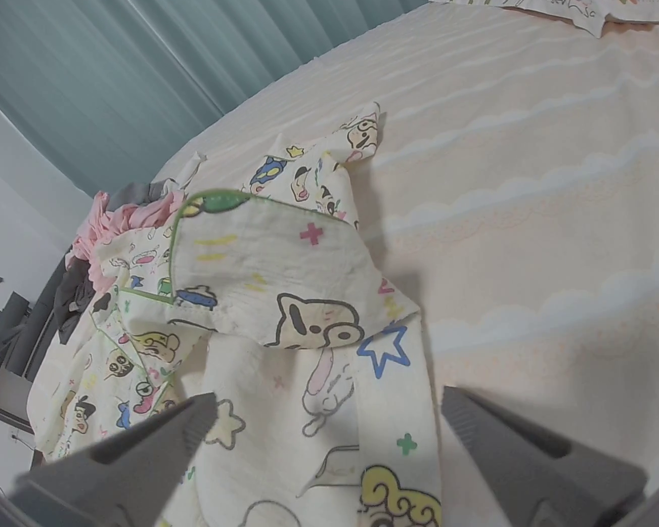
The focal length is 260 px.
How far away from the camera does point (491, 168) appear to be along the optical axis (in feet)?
0.473

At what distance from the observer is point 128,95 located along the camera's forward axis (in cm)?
123.4

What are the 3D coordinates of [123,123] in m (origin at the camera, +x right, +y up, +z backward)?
(-1.440, 0.985, -1.392)

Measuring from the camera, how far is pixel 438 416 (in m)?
0.088

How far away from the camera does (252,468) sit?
97 millimetres

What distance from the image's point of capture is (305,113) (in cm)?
40.4

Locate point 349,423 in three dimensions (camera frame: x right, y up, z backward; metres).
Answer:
(0.008, -0.064, -0.095)

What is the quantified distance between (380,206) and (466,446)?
0.145 metres

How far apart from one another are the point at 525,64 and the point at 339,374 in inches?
13.17

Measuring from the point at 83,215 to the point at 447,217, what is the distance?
283.8 cm

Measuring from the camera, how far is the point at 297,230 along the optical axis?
9.0cm

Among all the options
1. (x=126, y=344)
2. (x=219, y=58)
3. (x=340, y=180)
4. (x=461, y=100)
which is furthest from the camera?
(x=219, y=58)

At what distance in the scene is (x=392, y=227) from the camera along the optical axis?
0.521ft

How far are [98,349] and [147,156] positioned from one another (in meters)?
1.935

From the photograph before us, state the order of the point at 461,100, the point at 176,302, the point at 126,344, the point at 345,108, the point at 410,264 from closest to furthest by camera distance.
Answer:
the point at 176,302 → the point at 410,264 → the point at 461,100 → the point at 126,344 → the point at 345,108

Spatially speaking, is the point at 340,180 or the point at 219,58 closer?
the point at 340,180

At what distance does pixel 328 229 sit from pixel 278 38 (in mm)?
1502

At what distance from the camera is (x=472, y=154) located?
160mm

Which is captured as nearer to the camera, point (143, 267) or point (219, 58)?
point (143, 267)

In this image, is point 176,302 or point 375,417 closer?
point 375,417

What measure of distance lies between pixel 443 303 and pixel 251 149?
0.431 m

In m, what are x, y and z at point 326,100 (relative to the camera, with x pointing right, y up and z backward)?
(-0.003, 0.272, -0.394)

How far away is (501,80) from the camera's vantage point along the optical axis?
19.5 cm
